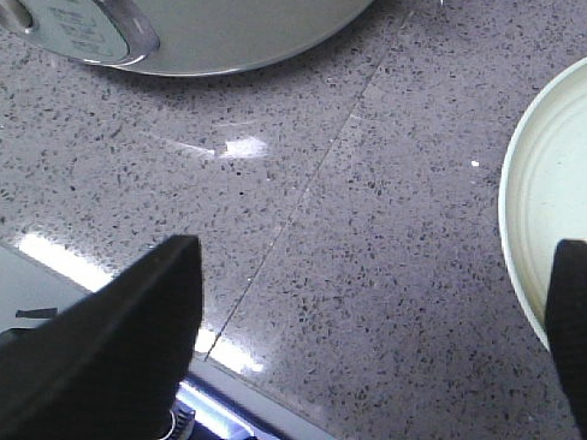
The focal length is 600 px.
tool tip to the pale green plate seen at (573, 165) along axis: 18.7 centimeters
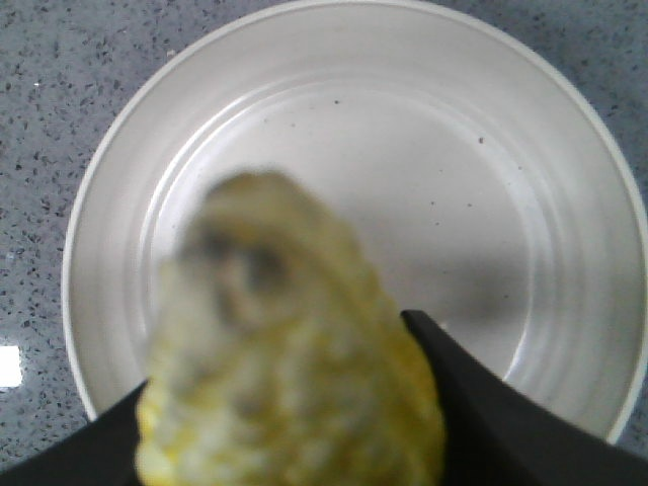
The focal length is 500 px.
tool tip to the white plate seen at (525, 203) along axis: 7.0 centimeters
